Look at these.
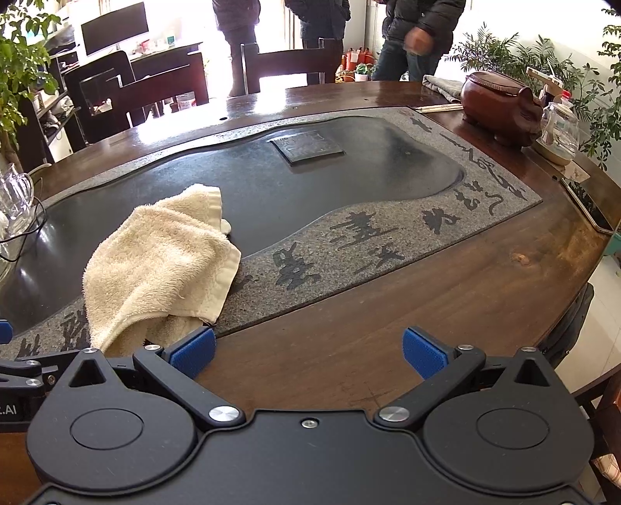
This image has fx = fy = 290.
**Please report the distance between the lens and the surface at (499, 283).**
26.1 centimeters

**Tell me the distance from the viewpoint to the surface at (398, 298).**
25.2 centimeters

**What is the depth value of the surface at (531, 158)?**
48.6 centimeters

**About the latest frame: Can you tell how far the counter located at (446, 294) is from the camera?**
25.4 centimeters

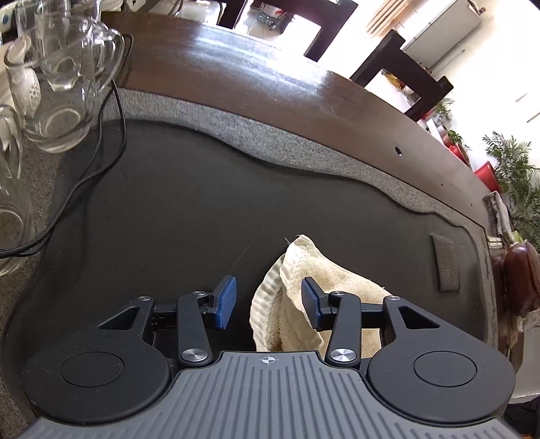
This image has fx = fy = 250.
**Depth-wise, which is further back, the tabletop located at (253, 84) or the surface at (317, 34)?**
The surface at (317, 34)

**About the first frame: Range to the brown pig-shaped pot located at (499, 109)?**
45.4 centimeters

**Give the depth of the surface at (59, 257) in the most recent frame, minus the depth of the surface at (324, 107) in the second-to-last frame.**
-43.5 centimeters

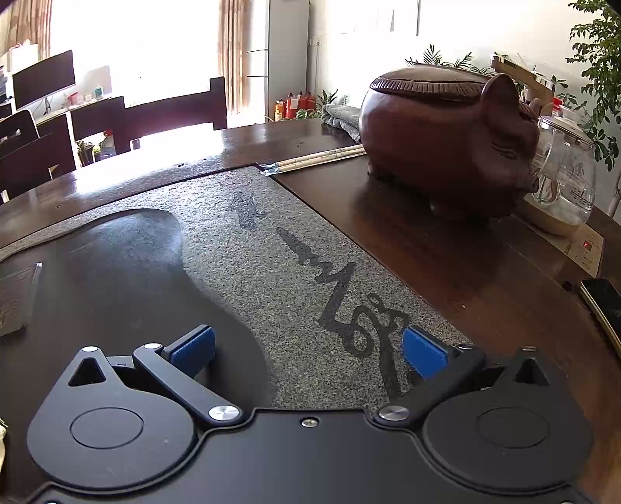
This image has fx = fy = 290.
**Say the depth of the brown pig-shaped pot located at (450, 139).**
21.2 centimeters

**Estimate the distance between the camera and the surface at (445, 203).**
25.8 centimeters

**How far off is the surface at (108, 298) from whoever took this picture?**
16.9 centimeters

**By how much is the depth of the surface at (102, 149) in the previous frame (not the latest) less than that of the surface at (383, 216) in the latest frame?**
8.9 centimeters

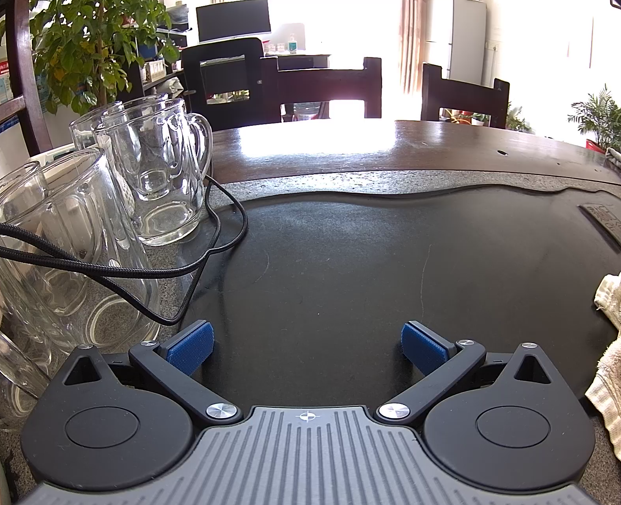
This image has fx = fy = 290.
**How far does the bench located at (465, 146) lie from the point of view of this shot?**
38.1 centimeters

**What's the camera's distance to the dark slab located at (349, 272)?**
19.1 centimeters

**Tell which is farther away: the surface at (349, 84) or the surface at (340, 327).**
The surface at (349, 84)

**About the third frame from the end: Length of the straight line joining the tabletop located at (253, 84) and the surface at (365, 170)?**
18.4 centimeters

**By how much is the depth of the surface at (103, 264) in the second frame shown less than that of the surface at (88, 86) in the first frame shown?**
97.0 centimeters

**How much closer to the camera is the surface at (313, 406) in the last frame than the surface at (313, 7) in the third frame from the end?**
46.5 centimeters

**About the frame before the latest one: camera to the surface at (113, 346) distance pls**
13.9 centimeters

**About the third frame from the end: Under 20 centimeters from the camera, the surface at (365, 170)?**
No

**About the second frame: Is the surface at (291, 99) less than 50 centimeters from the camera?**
Yes

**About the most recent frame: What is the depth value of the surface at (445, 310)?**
16.4 centimeters

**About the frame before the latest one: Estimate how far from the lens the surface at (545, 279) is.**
20.3 centimeters

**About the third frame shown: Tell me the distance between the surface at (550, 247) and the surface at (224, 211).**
35.8 centimeters

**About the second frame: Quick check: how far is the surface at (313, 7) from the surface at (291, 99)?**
61.6 centimeters

